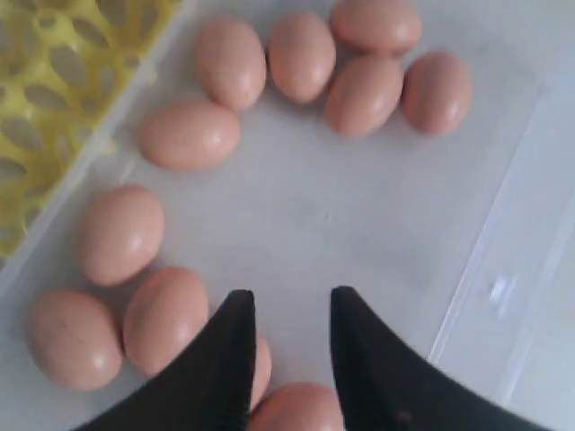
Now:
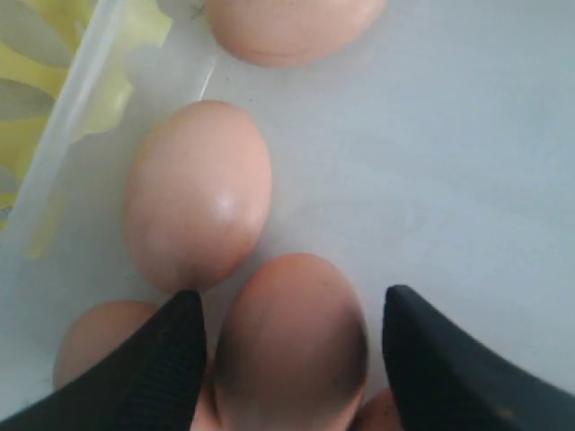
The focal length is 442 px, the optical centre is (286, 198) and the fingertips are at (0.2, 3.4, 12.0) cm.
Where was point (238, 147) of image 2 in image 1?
[147, 211]
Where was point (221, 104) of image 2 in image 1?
[139, 189]
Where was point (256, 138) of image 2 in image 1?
[157, 207]
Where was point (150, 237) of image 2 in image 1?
[93, 256]
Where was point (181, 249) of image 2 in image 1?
[110, 262]
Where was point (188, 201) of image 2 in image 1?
[117, 238]
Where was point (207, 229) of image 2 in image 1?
[125, 252]
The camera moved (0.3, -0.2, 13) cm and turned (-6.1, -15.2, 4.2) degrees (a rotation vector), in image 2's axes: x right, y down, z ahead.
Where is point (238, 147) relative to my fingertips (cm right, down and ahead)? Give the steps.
Same point in image 1: (147, 211)
Lens distortion: small
Without the rotation = (147, 211) rotated by (6.1, 15.2, -4.2) degrees = (268, 170)
Shift in x = 268 - 238 = 30 px
Pixels from centre = 268 - 286 = -18 px
Depth = (focal length * move right - pixels from centre * move ahead) / shift = (442 * 0.3 - (-18) * 13) / 30 = (132.6 - (-234)) / 30 = 366.6 / 30 = 12.2 cm
Right of the camera = (x - centre x) * depth / focal length = (238 - 286) * 12.2 / 442 = -1.3 cm
Down from the camera = (y - centre y) * depth / focal length = (147 - 198) * 12.2 / 442 = -1.4 cm
From the fingertips = (right, down, depth) - fingertips = (-1.3, -1.4, 12.2) - (0.2, 3.4, 12.0) = (-1.5, -4.8, 0.2) cm
Between the fingers? no
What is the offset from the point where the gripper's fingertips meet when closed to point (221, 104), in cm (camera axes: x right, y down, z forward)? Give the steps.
Same point in image 1: (139, 189)
Lens distortion: small
Without the rotation = (139, 189) rotated by (6.1, 15.2, -4.2) degrees = (259, 149)
Shift in y = 149 - 104 = 45 px
Pixels from centre = 149 - 198 = -49 px
Depth = (focal length * move down - pixels from centre * move ahead) / shift = (442 * (-0.2) - (-49) * 13) / 45 = (-88.4 - (-637)) / 45 = 548.6 / 45 = 12.2 cm
Right of the camera = (x - centre x) * depth / focal length = (221 - 286) * 12.2 / 442 = -1.8 cm
Down from the camera = (y - centre y) * depth / focal length = (104 - 198) * 12.2 / 442 = -2.6 cm
From the fingertips = (right, down, depth) - fingertips = (-1.8, -2.6, 12.2) - (0.2, 3.4, 12.0) = (-2.0, -6.0, 0.2) cm
Between the fingers? no
